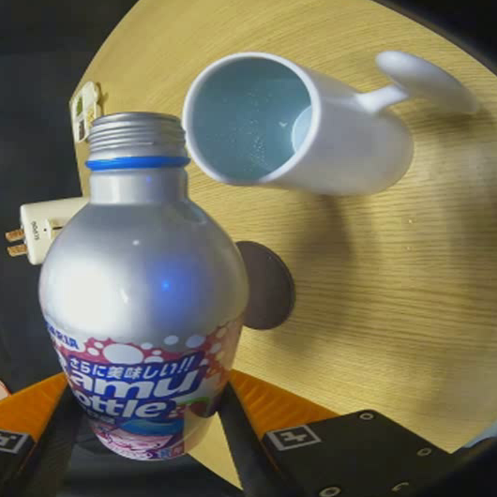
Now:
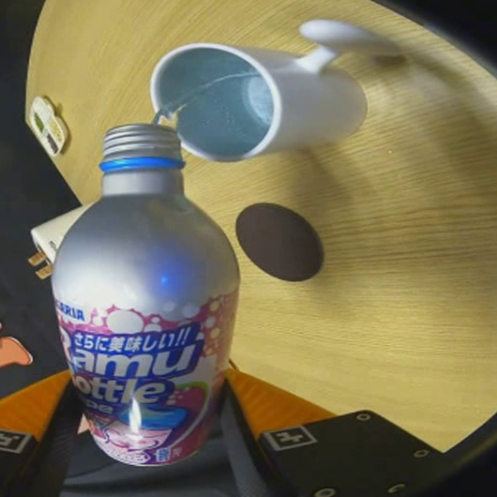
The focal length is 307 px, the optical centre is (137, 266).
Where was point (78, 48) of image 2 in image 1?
[143, 45]
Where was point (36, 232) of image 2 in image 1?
[25, 208]
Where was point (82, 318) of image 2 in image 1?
moved
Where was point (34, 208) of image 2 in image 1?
[33, 187]
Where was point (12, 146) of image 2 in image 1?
[41, 123]
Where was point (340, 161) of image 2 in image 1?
[355, 219]
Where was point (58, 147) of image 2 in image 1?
[82, 136]
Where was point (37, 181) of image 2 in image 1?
[48, 162]
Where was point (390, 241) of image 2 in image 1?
[372, 315]
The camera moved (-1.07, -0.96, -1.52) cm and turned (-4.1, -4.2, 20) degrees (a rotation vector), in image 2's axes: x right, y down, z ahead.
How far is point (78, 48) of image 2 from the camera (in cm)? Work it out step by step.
Match in image 1: (143, 45)
Lens distortion: too large to triangulate
Estimated depth ≈ 26.2 cm
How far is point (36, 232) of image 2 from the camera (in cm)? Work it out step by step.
Match in image 1: (25, 208)
Lens distortion: too large to triangulate
Estimated depth ≈ 40.1 cm
